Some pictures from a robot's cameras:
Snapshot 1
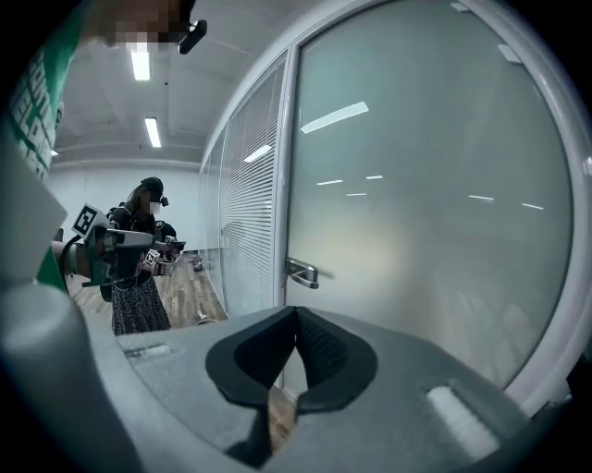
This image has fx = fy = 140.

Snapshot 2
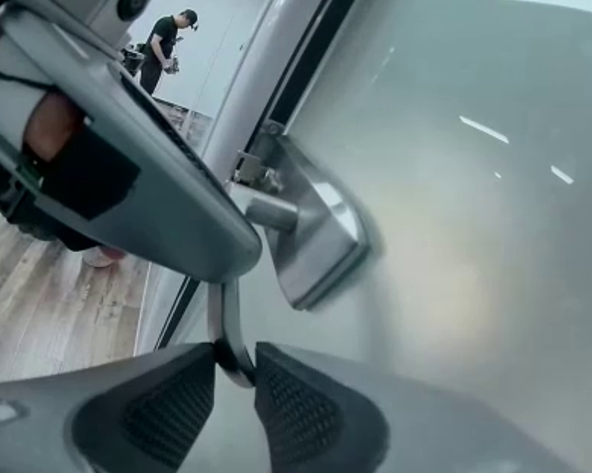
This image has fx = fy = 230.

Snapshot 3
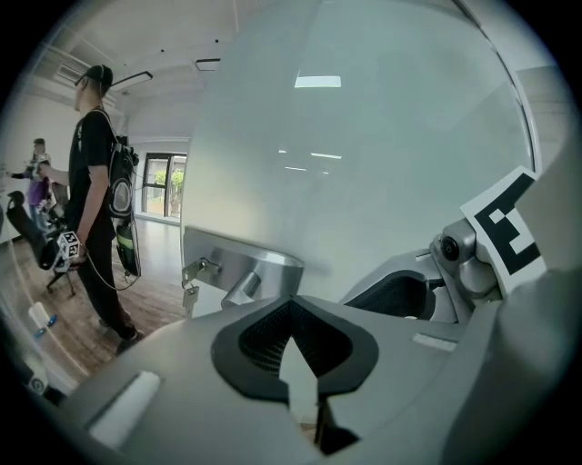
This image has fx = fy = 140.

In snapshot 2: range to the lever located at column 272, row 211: 5 in
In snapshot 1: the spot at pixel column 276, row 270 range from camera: 24 in
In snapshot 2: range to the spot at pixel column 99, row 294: 34 in
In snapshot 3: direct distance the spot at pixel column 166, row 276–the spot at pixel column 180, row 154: 107 in
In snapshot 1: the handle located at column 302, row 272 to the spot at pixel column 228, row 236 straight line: 36 in
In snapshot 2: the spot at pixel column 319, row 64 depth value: 7 in
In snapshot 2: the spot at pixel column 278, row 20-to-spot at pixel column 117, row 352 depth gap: 24 in
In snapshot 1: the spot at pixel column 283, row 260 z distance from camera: 24 in
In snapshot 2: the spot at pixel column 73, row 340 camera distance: 26 in
